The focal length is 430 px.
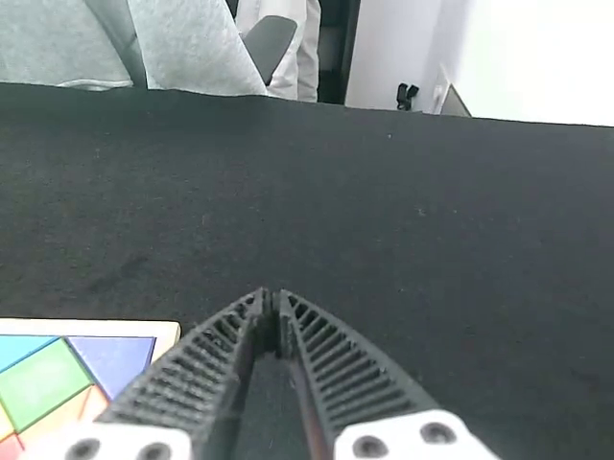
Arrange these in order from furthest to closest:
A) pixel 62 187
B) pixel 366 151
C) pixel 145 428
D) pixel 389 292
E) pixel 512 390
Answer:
pixel 366 151 > pixel 62 187 > pixel 389 292 > pixel 512 390 > pixel 145 428

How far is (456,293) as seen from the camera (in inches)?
10.42

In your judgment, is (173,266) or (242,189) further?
(242,189)

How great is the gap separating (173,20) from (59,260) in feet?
0.871

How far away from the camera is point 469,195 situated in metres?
0.326

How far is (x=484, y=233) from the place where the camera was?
300 millimetres

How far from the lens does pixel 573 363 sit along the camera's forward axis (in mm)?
235

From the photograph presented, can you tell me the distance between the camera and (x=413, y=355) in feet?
0.773

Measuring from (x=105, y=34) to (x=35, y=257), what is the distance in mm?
286

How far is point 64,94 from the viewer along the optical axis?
0.401 m

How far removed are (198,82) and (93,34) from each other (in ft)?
0.379

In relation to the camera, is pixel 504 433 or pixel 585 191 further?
pixel 585 191

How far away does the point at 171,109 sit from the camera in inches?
15.34

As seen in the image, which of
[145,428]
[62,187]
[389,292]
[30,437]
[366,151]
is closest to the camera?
[145,428]

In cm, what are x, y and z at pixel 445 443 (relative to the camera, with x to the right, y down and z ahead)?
(2.5, 3.7, 7.5)

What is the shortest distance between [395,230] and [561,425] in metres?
0.142

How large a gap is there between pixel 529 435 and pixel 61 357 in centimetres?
23.5

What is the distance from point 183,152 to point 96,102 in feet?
0.375

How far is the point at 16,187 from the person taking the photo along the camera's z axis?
0.313 metres

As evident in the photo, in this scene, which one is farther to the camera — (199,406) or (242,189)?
(242,189)

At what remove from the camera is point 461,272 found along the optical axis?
10.87 inches

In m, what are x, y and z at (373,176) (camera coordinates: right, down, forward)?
(0.056, -0.036, 0.337)

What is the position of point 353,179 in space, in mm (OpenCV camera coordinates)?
(40, -34, 333)
